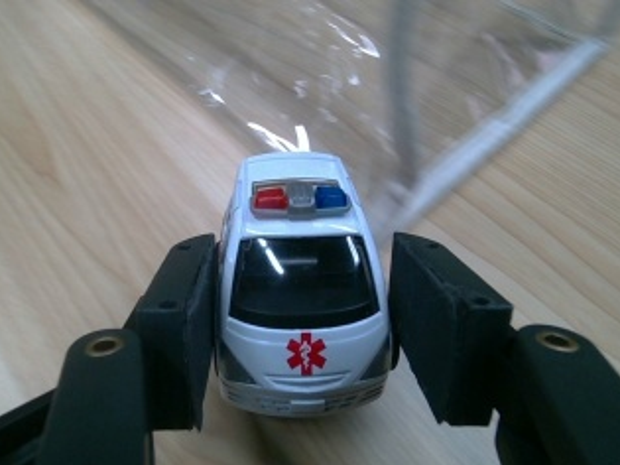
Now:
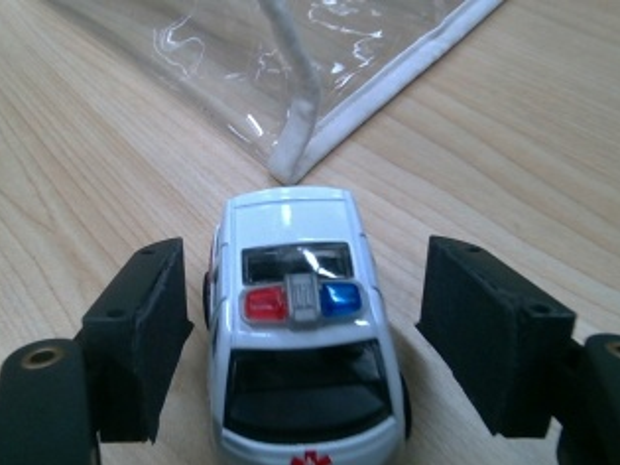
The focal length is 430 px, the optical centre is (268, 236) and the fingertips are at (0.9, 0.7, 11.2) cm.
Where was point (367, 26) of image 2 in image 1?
[442, 102]
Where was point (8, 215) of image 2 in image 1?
[80, 260]
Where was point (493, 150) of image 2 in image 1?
[557, 242]
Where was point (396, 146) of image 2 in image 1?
[467, 229]
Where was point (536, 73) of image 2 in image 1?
[595, 166]
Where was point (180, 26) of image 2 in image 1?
[248, 71]
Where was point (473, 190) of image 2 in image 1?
[541, 282]
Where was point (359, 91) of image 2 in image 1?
[437, 169]
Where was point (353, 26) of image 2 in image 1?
[430, 101]
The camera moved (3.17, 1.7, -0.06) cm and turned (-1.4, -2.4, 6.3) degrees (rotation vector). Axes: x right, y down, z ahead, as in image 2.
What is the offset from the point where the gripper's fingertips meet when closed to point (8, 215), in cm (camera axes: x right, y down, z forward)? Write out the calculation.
In image 1: (80, 260)
Lens distortion: small
With the camera's turn undone = (80, 260) rotated by (1.4, 2.4, -6.3) degrees = (104, 268)
Shift in x = 104 - 8 = 96 px
Pixels from centre = 104 - 268 = -164 px
Depth = (focal length * move right - pixels from centre * move ahead) / shift = (430 * 3.17 - (-164) * (-0.06)) / 96 = (1363.1 - 9.84) / 96 = 1353.26 / 96 = 14.1 cm
Right of the camera = (x - centre x) * depth / focal length = (8 - 268) * 14.1 / 430 = -8.5 cm
Down from the camera = (y - centre y) * depth / focal length = (215 - 236) * 14.1 / 430 = -0.7 cm
From the fingertips = (right, down, depth) - fingertips = (-8.5, -0.7, 14.1) - (0.9, 0.7, 11.2) = (-9.4, -1.4, 2.9) cm
Between the fingers? no
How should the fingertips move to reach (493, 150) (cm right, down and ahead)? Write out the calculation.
In image 1: (557, 242)
Lens distortion: small
With the camera's turn undone = (557, 242) rotated by (1.4, 2.4, -6.3) degrees = (582, 198)
Shift in x = 582 - 493 = 89 px
Pixels from centre = 582 - 268 = 314 px
Depth = (focal length * move right - pixels from centre * move ahead) / shift = (430 * 3.17 - 314 * (-0.06)) / 89 = (1363.1 - (-18.84)) / 89 = 1381.94 / 89 = 15.5 cm
Right of the camera = (x - centre x) * depth / focal length = (493 - 268) * 15.5 / 430 = 8.1 cm
Down from the camera = (y - centre y) * depth / focal length = (150 - 236) * 15.5 / 430 = -3.1 cm
From the fingertips = (right, down, depth) - fingertips = (8.1, -3.1, 15.5) - (0.9, 0.7, 11.2) = (7.2, -3.8, 4.3) cm
Between the fingers? no
